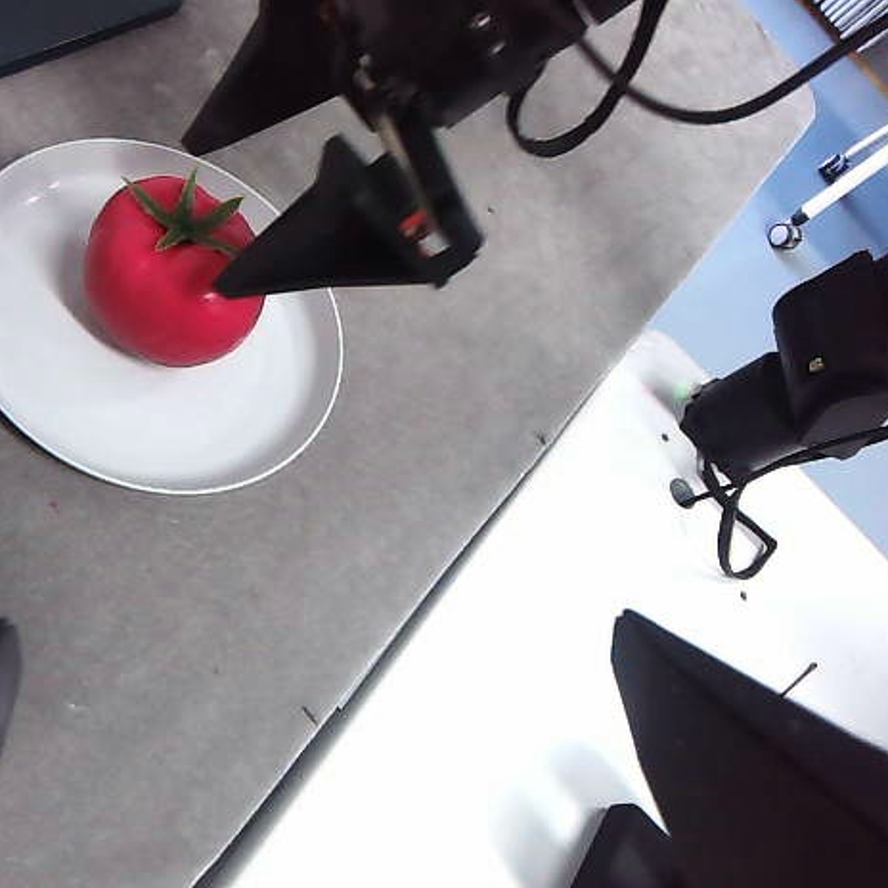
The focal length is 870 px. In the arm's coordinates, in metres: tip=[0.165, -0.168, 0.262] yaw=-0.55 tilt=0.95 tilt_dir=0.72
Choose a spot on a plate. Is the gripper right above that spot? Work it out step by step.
Plate: pixel (148, 427)
Spot straight below the gripper: (65, 826)
Gap right in the picture ≈ 0.012 m
Gap up in the picture ≈ 0.164 m
Picture right, in the arm's axes = (cos(yaw), sin(yaw)) = (cos(-0.55), sin(-0.55)) = (0.853, -0.523)
Picture up, in the arm's axes = (-sin(yaw), cos(yaw)) = (0.523, 0.853)
Move = gap right * picture right + gap up * picture up = 0.012 * (0.853, -0.523) + 0.164 * (0.523, 0.853) = (0.096, 0.134) m
New position = tip + move = (0.165, -0.168) + (0.096, 0.134) = (0.261, -0.034) m
Length of the move = sqrt(0.096^2 + 0.134^2) = 0.165 m
Lined up (within 0.02 m)? 0.165 >= 0.02, so no
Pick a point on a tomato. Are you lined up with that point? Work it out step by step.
Tomato: pixel (161, 242)
Spot straight below the gripper: (65, 826)
Gap right in the picture ≈ -0.003 m
Gap up in the picture ≈ 0.211 m
Picture right, in the arm's axes = (cos(yaw), sin(yaw)) = (cos(-0.55), sin(-0.55)) = (0.853, -0.523)
Picture up, in the arm's axes = (-sin(yaw), cos(yaw)) = (0.523, 0.853)
Move = gap right * picture right + gap up * picture up = -0.003 * (0.853, -0.523) + 0.211 * (0.523, 0.853) = (0.108, 0.182) m
New position = tip + move = (0.165, -0.168) + (0.108, 0.182) = (0.273, 0.014) m
Length of the move = sqrt(0.108^2 + 0.182^2) = 0.212 m
Lined up (within 0.02 m)? 0.212 >= 0.02, so no
